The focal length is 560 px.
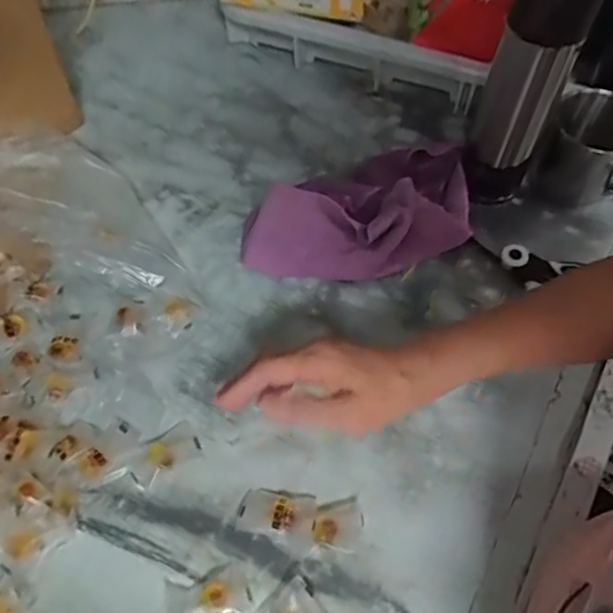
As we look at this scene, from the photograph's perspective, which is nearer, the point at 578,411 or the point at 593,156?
the point at 578,411

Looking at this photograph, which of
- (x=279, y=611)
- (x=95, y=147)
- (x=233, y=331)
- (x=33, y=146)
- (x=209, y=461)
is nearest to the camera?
(x=279, y=611)

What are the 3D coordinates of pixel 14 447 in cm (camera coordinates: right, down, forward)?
(-22.1, 10.7, 42.3)

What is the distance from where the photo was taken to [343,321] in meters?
0.509

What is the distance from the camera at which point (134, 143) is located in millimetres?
633

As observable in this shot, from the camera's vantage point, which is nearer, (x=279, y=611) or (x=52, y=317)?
(x=279, y=611)

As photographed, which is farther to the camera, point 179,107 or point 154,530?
point 179,107

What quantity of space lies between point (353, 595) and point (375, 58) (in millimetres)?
554

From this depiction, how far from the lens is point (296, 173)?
2.023ft

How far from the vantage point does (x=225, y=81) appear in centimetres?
70.3

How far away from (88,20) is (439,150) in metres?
0.499

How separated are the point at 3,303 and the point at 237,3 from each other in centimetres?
43.7

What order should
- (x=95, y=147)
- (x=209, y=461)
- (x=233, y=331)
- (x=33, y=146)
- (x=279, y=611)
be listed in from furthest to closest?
1. (x=95, y=147)
2. (x=33, y=146)
3. (x=233, y=331)
4. (x=209, y=461)
5. (x=279, y=611)

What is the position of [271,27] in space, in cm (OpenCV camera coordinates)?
(-4.2, -33.4, 67.0)

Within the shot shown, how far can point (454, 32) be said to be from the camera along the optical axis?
2.091 feet

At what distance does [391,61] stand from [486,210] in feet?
0.698

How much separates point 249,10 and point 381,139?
229mm

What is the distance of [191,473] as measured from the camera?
1.431 ft

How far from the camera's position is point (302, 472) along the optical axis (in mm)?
436

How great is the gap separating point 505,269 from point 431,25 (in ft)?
1.008

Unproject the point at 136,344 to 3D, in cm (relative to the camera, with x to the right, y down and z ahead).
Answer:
(-14.9, 3.3, 48.8)

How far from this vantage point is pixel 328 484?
0.432 metres

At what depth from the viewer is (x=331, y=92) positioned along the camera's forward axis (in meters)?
0.682
